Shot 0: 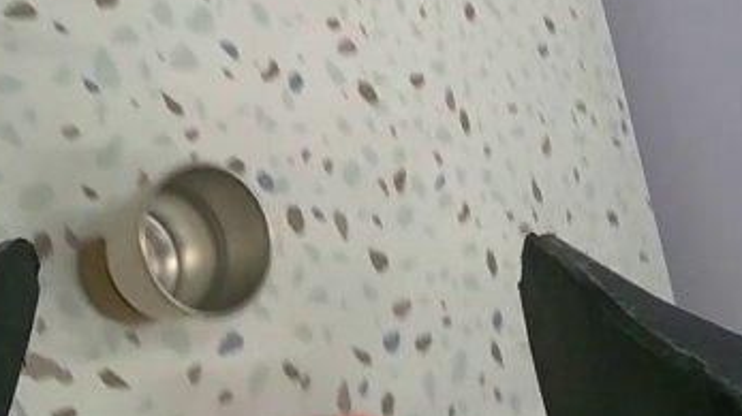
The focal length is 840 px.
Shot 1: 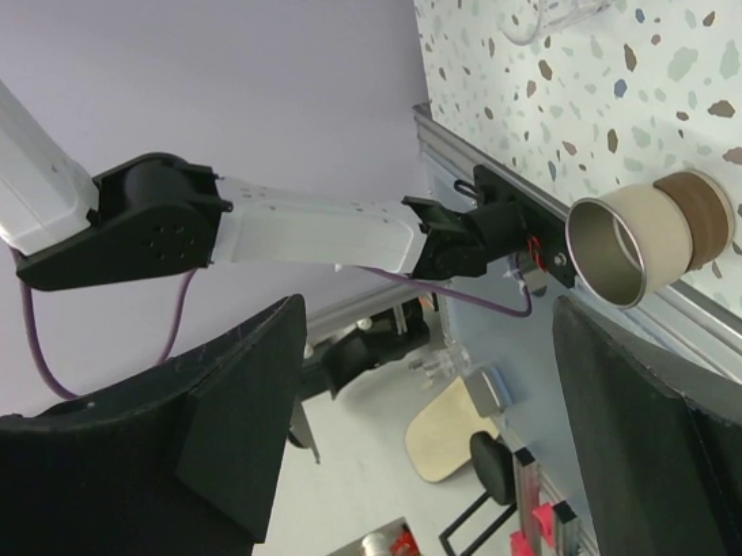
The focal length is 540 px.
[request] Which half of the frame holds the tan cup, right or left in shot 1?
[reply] Right.
